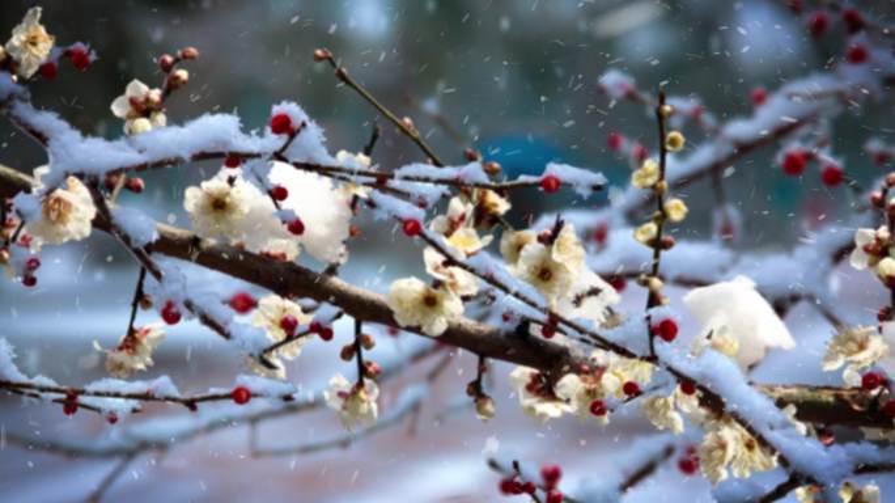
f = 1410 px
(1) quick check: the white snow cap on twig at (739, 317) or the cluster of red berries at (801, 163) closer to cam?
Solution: The white snow cap on twig.
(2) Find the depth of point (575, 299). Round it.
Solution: 19 inches.
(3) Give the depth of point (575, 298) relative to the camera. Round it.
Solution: 19 inches.
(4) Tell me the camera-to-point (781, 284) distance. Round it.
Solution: 24 inches.
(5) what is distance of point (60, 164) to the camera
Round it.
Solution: 16 inches.
